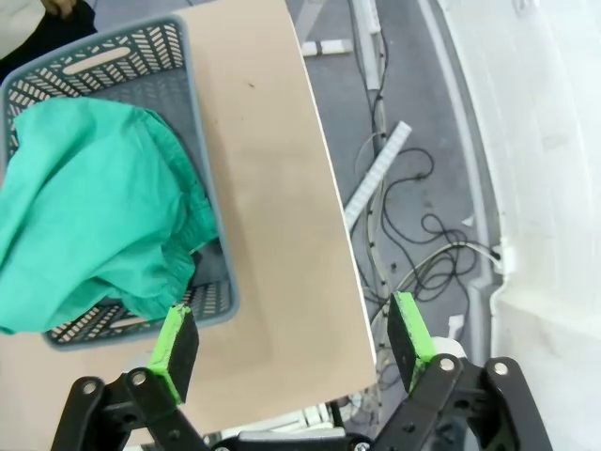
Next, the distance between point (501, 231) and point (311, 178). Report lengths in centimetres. Approximately 138.0 cm.
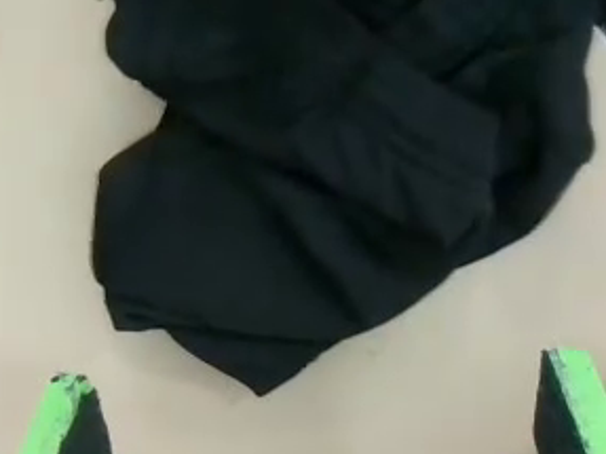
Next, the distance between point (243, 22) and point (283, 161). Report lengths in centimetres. Approximately 6.0 cm.
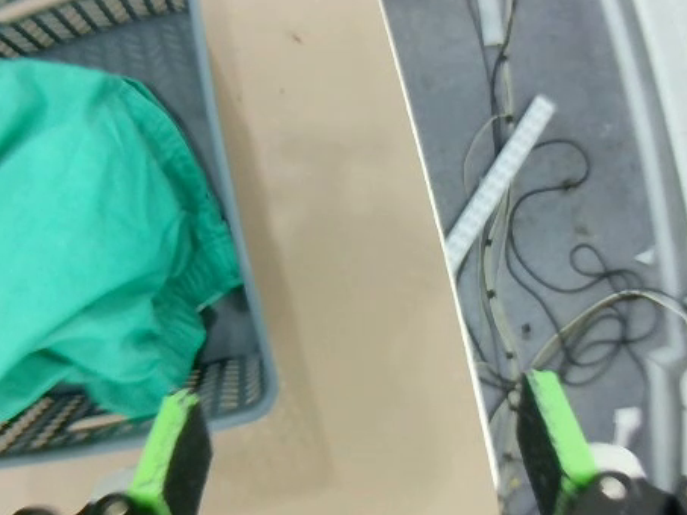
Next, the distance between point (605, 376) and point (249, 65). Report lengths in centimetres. Approximately 140.7 cm.
